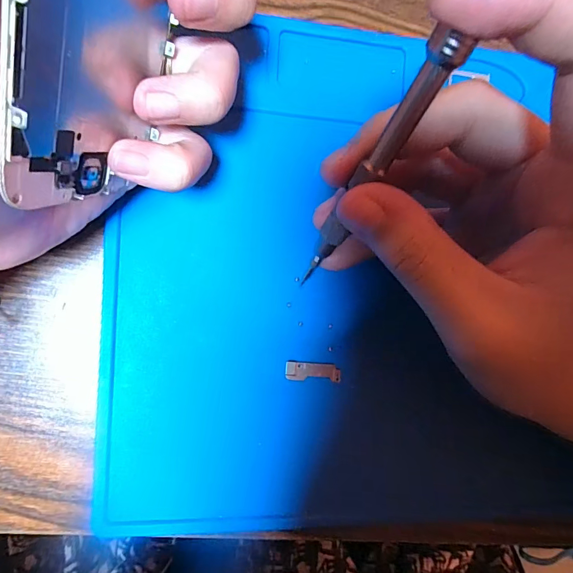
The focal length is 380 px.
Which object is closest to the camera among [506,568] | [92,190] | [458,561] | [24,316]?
[92,190]

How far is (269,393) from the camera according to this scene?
175 millimetres

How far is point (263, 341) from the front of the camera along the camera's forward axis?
0.571 ft

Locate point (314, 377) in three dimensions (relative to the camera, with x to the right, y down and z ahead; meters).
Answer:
(0.013, 0.042, 0.175)

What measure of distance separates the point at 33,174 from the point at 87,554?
32.3 cm

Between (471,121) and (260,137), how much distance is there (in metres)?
0.087

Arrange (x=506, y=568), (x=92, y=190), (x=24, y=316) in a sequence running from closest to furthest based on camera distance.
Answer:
(x=92, y=190)
(x=24, y=316)
(x=506, y=568)

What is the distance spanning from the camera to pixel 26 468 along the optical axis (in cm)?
15.9

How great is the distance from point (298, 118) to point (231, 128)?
0.102ft

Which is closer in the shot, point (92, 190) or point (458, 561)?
point (92, 190)

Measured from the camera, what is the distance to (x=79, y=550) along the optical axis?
11.52 inches

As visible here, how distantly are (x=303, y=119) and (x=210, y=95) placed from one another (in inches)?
2.43

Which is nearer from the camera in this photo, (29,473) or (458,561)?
(29,473)

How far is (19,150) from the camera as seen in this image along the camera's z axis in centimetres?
8.5

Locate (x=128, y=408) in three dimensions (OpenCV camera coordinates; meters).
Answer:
(-0.068, 0.052, 0.164)

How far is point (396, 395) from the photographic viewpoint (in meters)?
0.179

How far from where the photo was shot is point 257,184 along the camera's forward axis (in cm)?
17.1

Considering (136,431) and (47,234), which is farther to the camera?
(136,431)

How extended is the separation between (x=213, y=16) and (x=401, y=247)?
9.3 centimetres

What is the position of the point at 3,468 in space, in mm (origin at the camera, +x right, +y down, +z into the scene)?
(-118, 76, 158)

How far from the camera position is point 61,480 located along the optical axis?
161 mm

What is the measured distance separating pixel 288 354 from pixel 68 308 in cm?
9.7

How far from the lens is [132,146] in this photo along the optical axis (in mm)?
118
